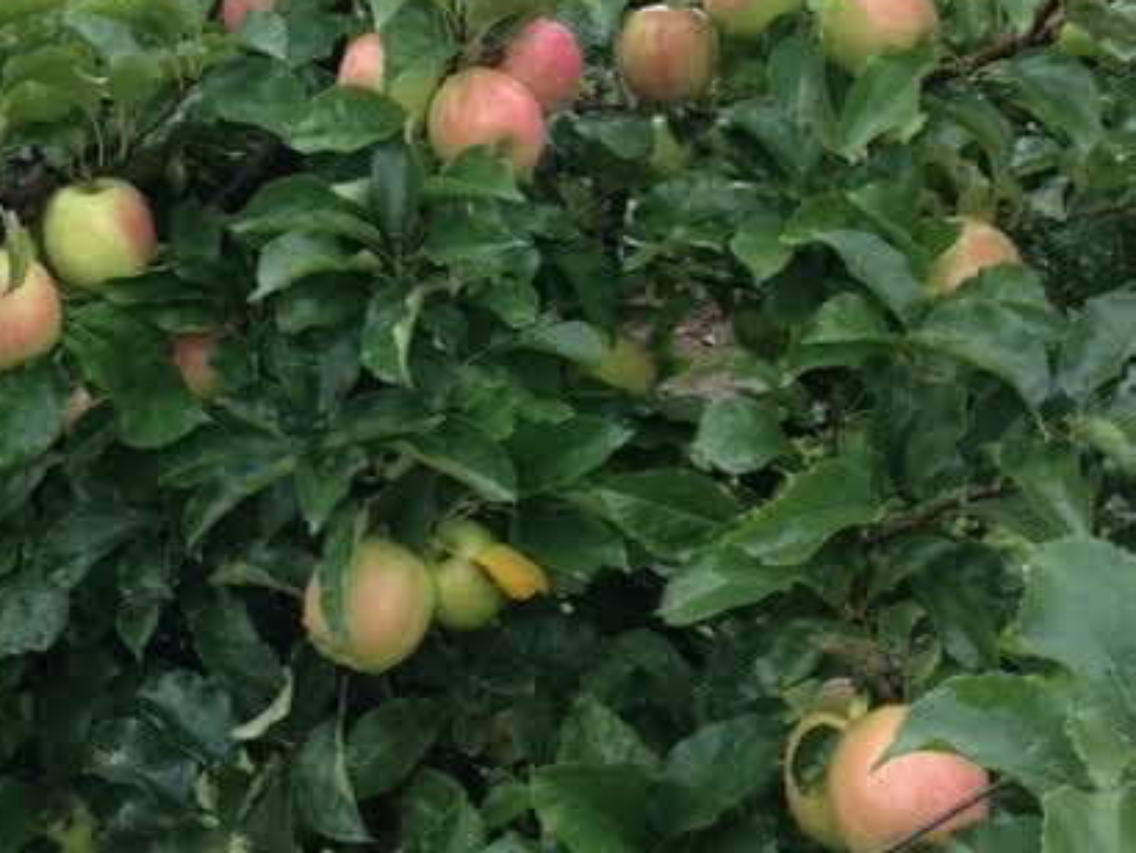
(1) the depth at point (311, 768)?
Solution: Approximately 147.8 cm
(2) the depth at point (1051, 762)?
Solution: Approximately 98.6 cm
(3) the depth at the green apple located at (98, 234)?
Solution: Approximately 149.2 cm
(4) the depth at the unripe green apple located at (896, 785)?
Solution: Approximately 131.8 cm
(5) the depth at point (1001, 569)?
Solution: Approximately 137.5 cm
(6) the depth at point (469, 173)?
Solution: Approximately 141.1 cm
